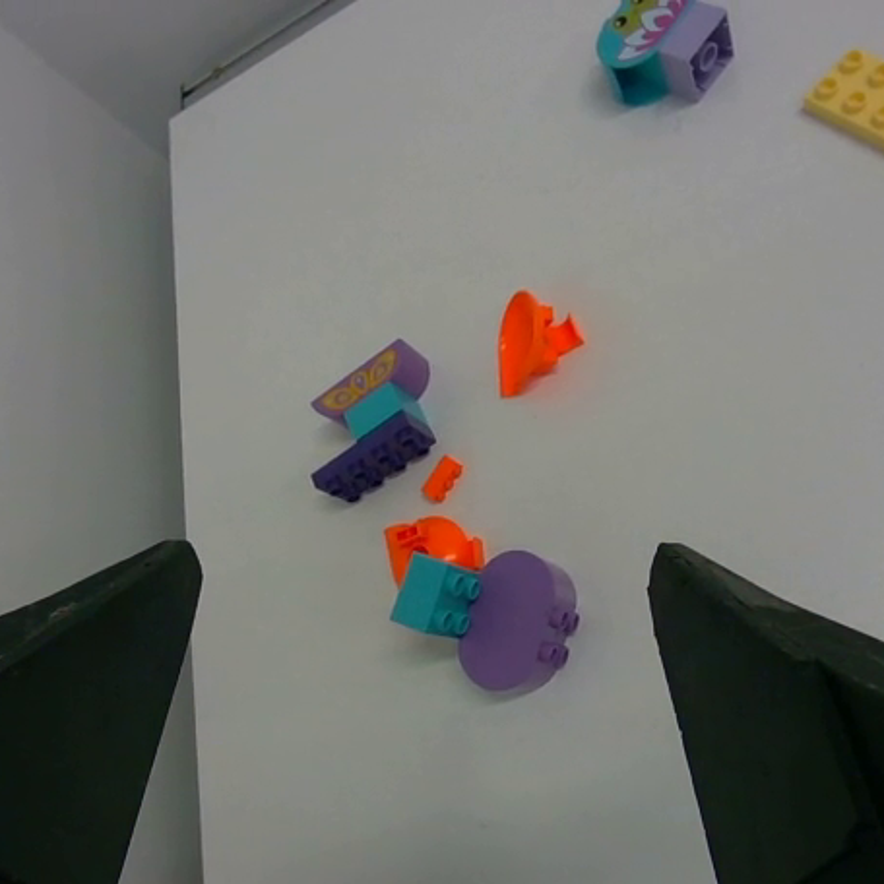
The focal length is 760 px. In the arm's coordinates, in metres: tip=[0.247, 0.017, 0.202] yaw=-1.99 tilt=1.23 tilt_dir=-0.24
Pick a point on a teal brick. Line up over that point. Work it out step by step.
Teal brick: at (437, 590)
Where the gripper would land: (659, 644)
Error right in the image ≈ -0.078 m
Error up in the image ≈ 0.021 m
Image right, in the arm's axes = (cos(yaw), sin(yaw)) = (cos(-1.99), sin(-1.99)) = (-0.407, -0.913)
Image up, in the arm's axes = (-sin(yaw), cos(yaw)) = (0.913, -0.407)
Move = error right × image right + error up × image up = -0.078 × (-0.407, -0.913) + 0.021 × (0.913, -0.407) = (0.051, 0.063) m
Target = tip + move = (0.247, 0.017) + (0.051, 0.063) = (0.298, 0.080) m
Length of the move = √(0.051² + 0.063²) = 0.081 m
Lined up before the move (within 0.02 m)? 0.081 ≥ 0.02, so no
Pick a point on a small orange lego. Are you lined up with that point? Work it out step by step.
Small orange lego: at (532, 344)
Where the gripper would land: (659, 644)
Error right in the image ≈ -0.048 m
Error up in the image ≈ 0.153 m
Image right, in the arm's axes = (cos(yaw), sin(yaw)) = (cos(-1.99), sin(-1.99)) = (-0.407, -0.913)
Image up, in the arm's axes = (-sin(yaw), cos(yaw)) = (0.913, -0.407)
Move = error right × image right + error up × image up = -0.048 × (-0.407, -0.913) + 0.153 × (0.913, -0.407) = (0.159, -0.018) m
Target = tip + move = (0.247, 0.017) + (0.159, -0.018) = (0.406, -0.001) m
Length of the move = √(0.159² + (-0.018)²) = 0.160 m
Lined up (within 0.02 m)? 0.160 ≥ 0.02, so no
